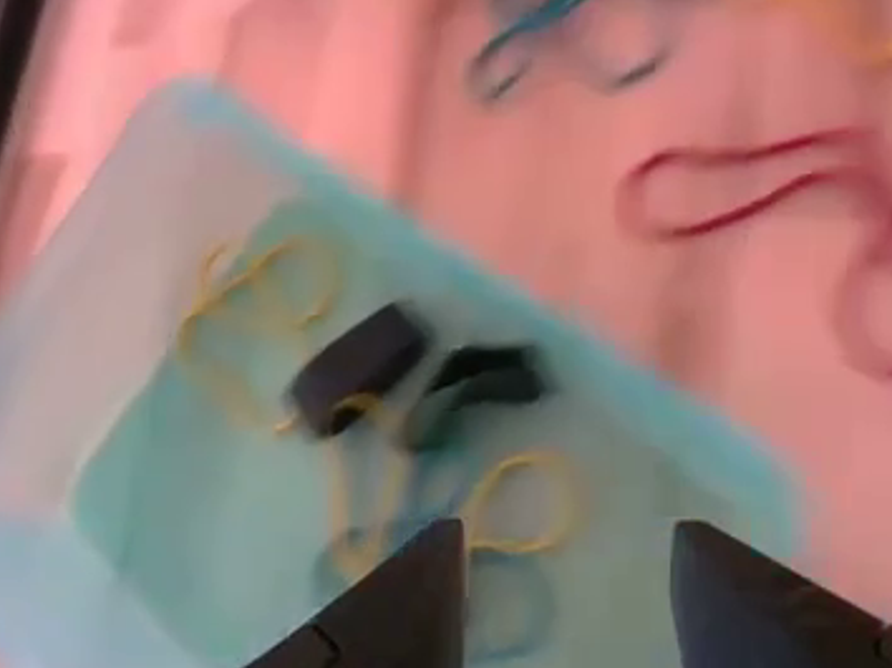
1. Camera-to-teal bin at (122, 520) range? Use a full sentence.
The range from the camera to the teal bin at (122, 520) is 12.9 in.
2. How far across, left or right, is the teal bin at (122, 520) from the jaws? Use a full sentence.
The lateral move that lines the hand up with the teal bin at (122, 520) is 6.3 in to the left.
